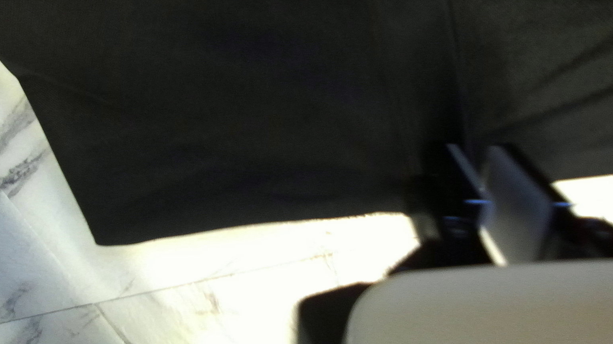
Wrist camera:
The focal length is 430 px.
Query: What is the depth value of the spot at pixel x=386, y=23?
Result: about 160 millimeters
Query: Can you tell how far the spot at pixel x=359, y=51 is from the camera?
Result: about 167 millimeters
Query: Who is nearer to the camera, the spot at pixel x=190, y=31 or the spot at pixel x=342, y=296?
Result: the spot at pixel x=342, y=296
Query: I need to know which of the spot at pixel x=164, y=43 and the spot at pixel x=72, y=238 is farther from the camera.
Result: the spot at pixel x=72, y=238
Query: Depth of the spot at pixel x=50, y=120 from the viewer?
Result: about 215 millimeters
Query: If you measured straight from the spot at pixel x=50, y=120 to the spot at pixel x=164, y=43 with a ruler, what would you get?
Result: about 83 millimeters
